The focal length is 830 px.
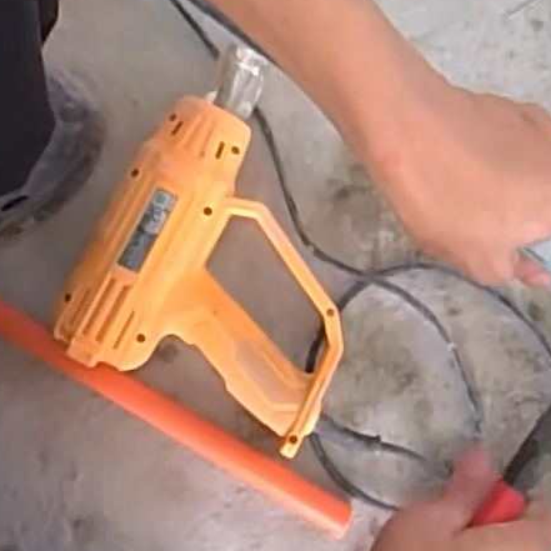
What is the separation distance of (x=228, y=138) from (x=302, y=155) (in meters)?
0.07

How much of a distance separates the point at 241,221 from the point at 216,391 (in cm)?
12.5

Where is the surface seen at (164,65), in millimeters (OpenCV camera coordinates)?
(-86, -163, 631)

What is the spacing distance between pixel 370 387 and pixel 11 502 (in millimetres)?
266

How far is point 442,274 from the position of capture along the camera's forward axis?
61.1 centimetres

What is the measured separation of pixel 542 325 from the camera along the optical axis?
0.60 m

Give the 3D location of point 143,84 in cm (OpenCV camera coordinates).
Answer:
(-10.2, -14.9, 63.5)

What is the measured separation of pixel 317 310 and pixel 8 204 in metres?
0.23

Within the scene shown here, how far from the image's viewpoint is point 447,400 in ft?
1.98

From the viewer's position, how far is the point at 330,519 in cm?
59.8

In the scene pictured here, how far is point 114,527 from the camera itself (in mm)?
618

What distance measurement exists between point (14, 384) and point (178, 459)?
13.0 centimetres

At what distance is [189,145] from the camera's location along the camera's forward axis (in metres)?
0.56

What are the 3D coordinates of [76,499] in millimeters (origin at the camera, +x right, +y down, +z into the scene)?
(-139, 154, 624)

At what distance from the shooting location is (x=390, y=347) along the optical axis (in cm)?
61.2

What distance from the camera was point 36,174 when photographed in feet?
1.98

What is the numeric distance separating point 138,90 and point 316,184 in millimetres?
157

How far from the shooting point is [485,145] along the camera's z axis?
313mm
